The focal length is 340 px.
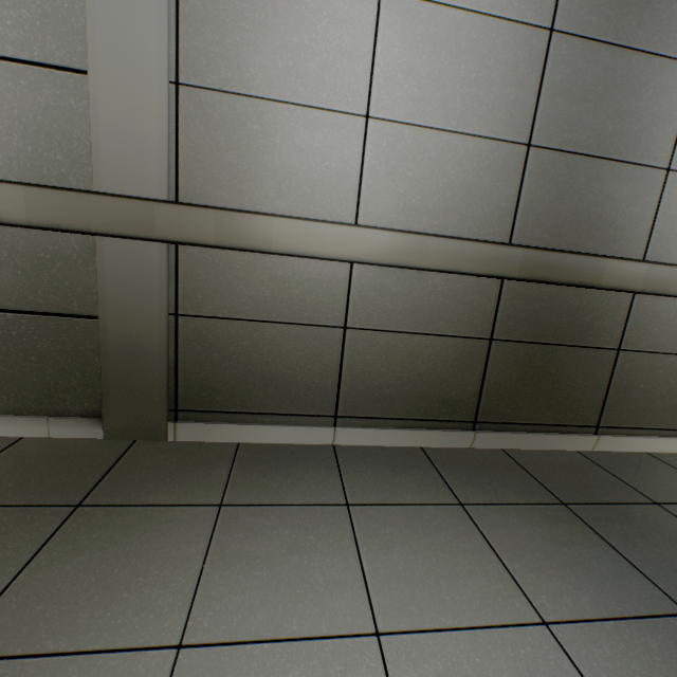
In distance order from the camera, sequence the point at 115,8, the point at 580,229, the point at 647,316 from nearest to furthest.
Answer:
the point at 115,8 < the point at 580,229 < the point at 647,316

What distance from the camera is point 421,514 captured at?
137cm

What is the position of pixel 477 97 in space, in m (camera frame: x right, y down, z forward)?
(0.65, -1.12, 1.58)

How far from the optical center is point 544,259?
5.75ft

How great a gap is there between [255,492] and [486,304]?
4.78 feet

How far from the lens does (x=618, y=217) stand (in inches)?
71.1

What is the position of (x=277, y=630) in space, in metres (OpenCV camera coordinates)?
(-0.16, 0.76, 0.89)

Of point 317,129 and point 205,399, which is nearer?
point 317,129

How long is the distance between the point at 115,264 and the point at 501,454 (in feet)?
7.23

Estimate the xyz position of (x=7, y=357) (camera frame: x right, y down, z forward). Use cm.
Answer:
(-152, 9, 156)

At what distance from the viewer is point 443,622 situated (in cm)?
95

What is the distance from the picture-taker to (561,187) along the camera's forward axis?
1.73 meters

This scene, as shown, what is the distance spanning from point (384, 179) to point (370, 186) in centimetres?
7

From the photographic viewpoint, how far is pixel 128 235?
1469mm

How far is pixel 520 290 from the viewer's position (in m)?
1.82

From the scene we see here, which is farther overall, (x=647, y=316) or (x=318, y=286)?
(x=647, y=316)

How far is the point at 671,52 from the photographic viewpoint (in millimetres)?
1655

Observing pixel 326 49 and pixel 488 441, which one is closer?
pixel 326 49

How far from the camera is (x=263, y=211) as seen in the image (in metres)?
1.56

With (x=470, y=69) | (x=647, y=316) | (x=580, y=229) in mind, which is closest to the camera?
(x=470, y=69)

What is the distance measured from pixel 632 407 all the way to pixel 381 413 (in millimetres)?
1588

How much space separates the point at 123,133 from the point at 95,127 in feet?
0.34

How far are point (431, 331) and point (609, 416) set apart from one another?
1.31 m
